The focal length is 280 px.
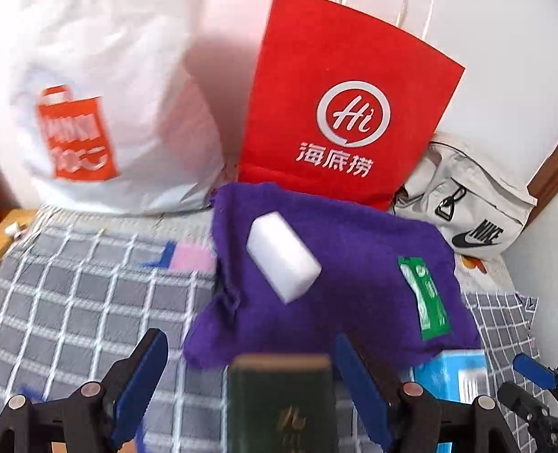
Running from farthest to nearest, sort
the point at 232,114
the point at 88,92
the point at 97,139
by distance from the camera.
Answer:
the point at 232,114
the point at 97,139
the point at 88,92

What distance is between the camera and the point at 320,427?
0.518ft

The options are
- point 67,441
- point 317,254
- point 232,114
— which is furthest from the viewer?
point 232,114

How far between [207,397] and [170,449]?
59 millimetres

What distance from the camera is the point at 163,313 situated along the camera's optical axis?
241mm

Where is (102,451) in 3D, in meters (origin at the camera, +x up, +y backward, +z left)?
(-0.051, -0.038, 0.040)

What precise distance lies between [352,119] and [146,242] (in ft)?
0.882

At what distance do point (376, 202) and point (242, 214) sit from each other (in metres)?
0.195

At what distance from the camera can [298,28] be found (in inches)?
8.60

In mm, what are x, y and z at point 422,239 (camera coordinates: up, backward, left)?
(-14, -393, -223)

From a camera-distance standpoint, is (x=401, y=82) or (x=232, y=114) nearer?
(x=401, y=82)

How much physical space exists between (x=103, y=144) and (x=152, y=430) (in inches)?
9.72

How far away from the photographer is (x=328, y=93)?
270 millimetres

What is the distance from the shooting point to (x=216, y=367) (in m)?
0.215

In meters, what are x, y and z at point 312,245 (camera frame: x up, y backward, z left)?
(-0.023, -0.348, -0.042)

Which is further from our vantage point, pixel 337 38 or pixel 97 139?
pixel 337 38

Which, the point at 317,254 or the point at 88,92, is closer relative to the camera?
the point at 88,92

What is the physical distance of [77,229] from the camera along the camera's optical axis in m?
0.266

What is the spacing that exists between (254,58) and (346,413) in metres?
0.427

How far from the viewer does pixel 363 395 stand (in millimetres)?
78

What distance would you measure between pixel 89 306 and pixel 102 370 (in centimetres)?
6.8

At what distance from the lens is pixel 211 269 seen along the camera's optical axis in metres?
0.288

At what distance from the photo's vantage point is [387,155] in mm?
327
